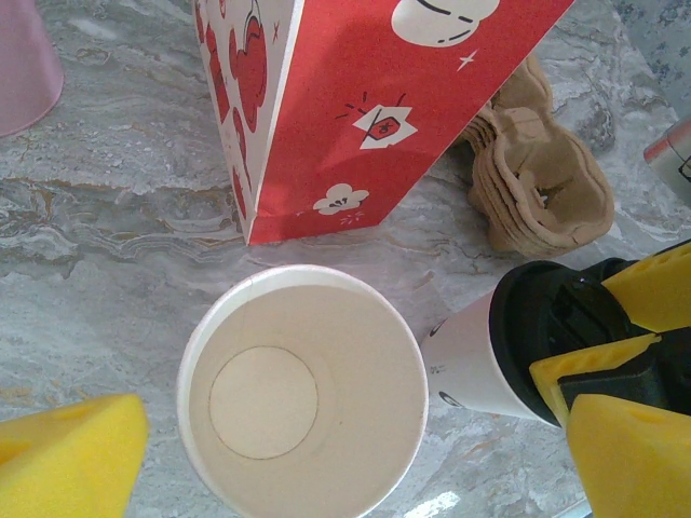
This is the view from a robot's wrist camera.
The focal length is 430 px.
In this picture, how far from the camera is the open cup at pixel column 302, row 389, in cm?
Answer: 24.5 cm.
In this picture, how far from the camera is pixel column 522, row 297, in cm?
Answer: 21.7 cm.
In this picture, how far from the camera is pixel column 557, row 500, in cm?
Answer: 31.7 cm.
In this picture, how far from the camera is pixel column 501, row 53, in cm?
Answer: 18.0 cm.
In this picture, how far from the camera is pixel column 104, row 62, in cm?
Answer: 31.6 cm.
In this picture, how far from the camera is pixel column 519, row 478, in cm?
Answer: 31.3 cm.
